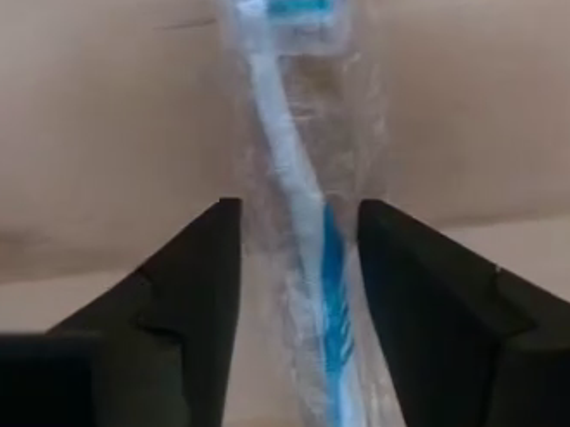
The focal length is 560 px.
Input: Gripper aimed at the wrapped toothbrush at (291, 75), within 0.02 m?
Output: No.
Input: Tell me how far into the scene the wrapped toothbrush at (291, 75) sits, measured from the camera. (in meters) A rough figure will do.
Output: ~0.10 m.
